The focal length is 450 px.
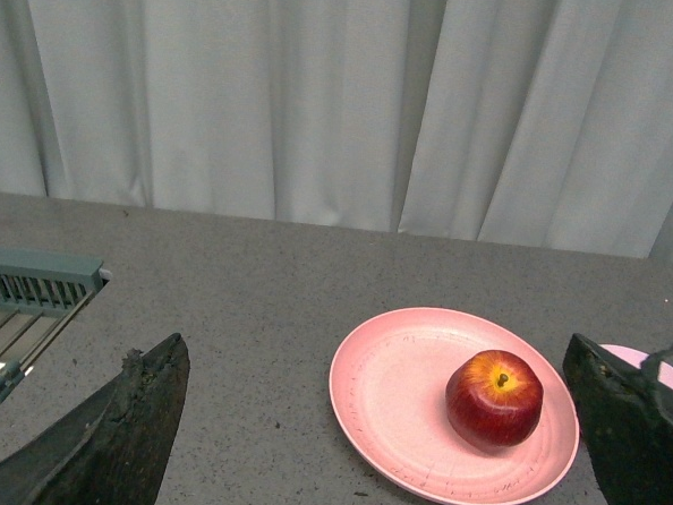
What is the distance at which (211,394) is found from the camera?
43.5cm

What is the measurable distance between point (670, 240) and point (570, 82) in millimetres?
332

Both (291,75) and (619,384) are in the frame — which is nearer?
(619,384)

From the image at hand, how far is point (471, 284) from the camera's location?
62.3cm

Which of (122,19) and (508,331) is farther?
(122,19)

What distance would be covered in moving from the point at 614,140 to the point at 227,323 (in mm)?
573

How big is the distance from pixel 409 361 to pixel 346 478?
0.150 metres

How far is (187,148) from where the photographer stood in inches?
27.76

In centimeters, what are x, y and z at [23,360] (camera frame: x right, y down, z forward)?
(-38.3, 13.2, 53.8)

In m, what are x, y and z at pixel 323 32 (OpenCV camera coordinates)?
(-0.017, -0.290, 0.601)

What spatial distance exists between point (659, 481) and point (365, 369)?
40.1 centimetres

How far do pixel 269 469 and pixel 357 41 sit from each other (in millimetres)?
517

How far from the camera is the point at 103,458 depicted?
67 millimetres

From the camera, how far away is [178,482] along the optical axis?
0.356 meters

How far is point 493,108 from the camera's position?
62.4 cm

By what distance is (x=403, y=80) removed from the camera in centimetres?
61.9

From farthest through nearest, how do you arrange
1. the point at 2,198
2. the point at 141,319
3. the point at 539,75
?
the point at 2,198, the point at 539,75, the point at 141,319

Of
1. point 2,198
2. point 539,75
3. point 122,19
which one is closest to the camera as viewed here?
point 539,75

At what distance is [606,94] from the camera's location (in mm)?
603

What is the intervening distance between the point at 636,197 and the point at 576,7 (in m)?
0.289

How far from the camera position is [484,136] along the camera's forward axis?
64.5 centimetres

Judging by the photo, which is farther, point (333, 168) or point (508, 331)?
point (333, 168)

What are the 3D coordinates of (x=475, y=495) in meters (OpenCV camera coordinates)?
(0.112, 0.196, 0.358)
